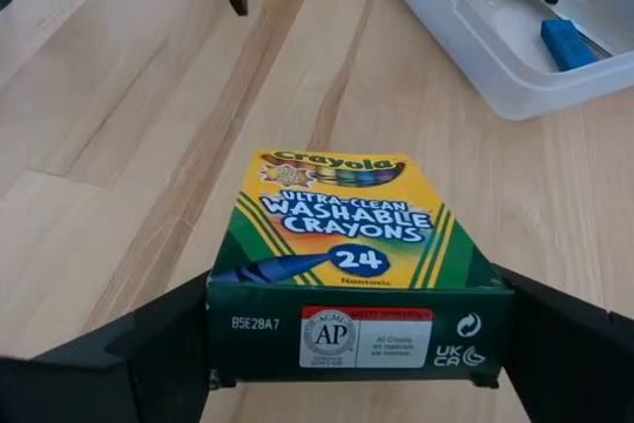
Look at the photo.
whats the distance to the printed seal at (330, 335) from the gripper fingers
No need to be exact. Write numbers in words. three centimetres
